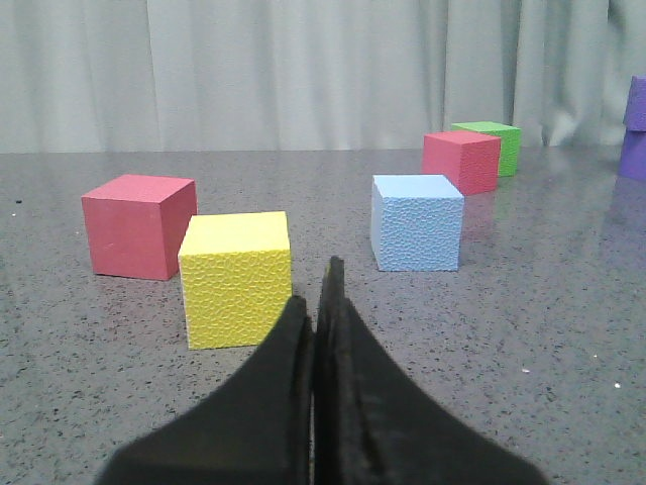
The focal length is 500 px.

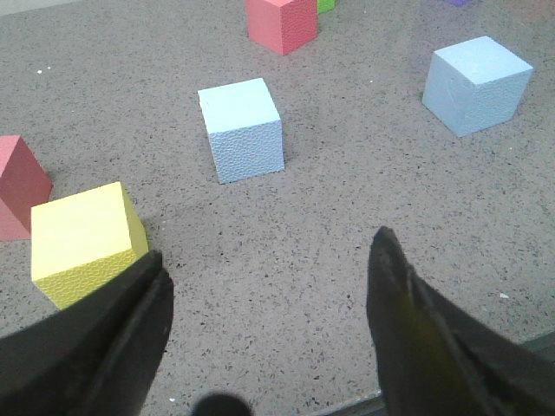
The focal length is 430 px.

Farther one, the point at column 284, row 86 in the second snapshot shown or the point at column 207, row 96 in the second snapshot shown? point at column 284, row 86 in the second snapshot shown
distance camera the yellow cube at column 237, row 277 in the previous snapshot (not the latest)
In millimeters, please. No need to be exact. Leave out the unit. 271
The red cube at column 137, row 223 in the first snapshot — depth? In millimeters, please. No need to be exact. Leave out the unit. 350
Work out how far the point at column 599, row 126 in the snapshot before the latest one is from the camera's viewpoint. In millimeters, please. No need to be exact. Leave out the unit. 787
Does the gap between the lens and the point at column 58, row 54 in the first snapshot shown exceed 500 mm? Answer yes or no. yes
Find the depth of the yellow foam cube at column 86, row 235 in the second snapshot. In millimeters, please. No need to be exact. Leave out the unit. 273
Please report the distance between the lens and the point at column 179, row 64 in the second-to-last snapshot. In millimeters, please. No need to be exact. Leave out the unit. 723
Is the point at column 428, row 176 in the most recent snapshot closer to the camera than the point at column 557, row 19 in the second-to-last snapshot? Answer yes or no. yes
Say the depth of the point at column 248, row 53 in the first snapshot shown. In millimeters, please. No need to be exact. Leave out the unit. 723
